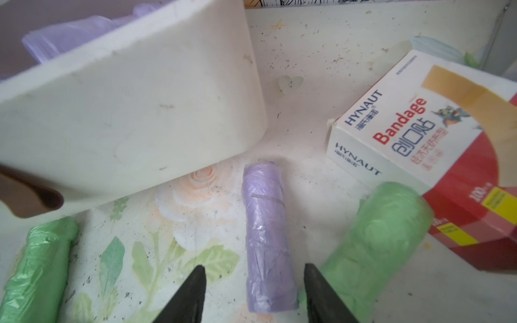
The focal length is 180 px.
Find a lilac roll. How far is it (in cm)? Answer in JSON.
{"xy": [270, 284], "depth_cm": 12.5}
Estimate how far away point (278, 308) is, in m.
0.119
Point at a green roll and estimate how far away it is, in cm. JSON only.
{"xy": [392, 224], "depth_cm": 11.6}
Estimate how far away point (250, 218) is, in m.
0.148
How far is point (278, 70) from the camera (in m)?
0.257
